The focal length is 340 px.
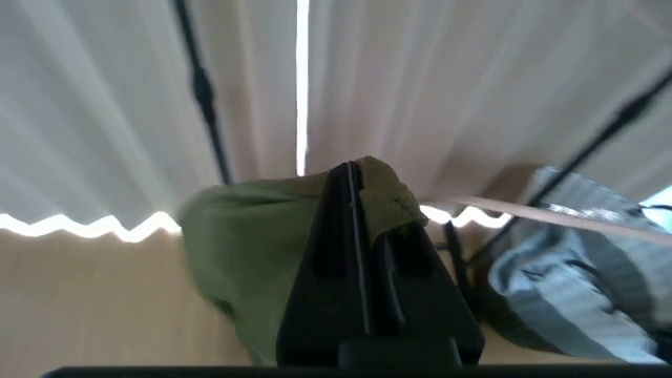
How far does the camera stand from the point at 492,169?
1.13m

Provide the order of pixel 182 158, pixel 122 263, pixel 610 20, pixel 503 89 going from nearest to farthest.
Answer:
1. pixel 610 20
2. pixel 503 89
3. pixel 182 158
4. pixel 122 263

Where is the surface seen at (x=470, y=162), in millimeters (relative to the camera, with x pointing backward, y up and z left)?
(-1096, 89, -437)

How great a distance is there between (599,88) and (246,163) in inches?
37.98

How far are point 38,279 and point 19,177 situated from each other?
1.231 feet

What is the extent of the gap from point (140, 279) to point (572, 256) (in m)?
1.31

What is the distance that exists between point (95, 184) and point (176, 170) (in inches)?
11.28

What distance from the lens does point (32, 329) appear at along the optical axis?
1101 mm

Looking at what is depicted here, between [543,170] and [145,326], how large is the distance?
4.420ft

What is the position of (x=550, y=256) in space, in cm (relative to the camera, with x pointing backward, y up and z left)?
(-80.3, -15.5, -50.8)

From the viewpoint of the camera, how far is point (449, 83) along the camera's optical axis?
32.27 inches

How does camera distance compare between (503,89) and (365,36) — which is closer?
(365,36)

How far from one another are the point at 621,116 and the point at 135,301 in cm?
141.3

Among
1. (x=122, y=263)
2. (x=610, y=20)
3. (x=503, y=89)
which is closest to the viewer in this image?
(x=610, y=20)

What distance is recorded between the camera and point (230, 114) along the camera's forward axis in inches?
34.94

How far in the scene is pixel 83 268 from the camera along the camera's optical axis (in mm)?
1216

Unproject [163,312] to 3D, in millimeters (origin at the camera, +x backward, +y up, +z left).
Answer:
(-1160, -412, 572)

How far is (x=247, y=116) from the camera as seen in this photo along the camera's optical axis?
90.8 cm

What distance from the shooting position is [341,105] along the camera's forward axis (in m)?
0.88

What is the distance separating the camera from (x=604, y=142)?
683 millimetres

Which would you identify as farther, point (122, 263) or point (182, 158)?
point (122, 263)

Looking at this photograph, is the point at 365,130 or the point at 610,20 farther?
the point at 365,130

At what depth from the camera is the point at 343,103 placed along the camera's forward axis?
87.1 cm
